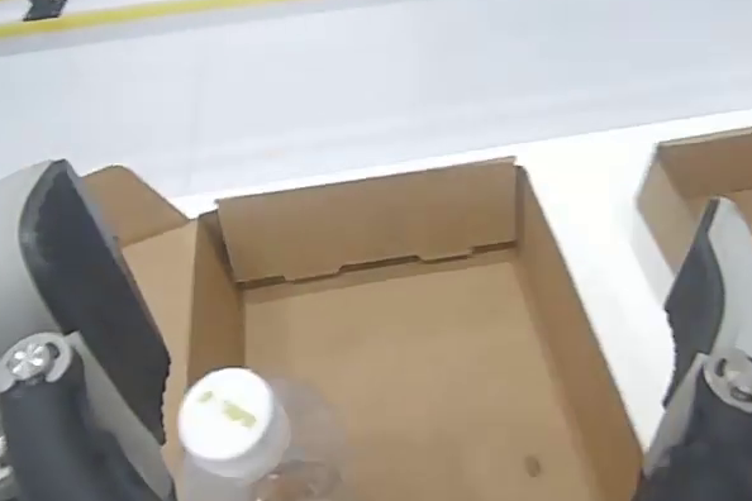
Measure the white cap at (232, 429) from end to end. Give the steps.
Actual span: about 3.4 cm
Edge pixels: (204, 378), (259, 476)
Apparent span = sqrt((259 - 204)^2 + (476 - 378)^2) = 112 px
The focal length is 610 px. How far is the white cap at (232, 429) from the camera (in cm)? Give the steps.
Distance = focal length * actual span / apparent span = 610 * 3.4 / 112 = 18.5 cm
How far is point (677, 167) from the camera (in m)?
0.431
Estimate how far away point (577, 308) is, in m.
0.343
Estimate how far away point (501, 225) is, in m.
0.425
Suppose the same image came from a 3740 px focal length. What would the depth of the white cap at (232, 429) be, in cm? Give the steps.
Distance = focal length * actual span / apparent span = 3740 * 3.4 / 112 = 113.5 cm
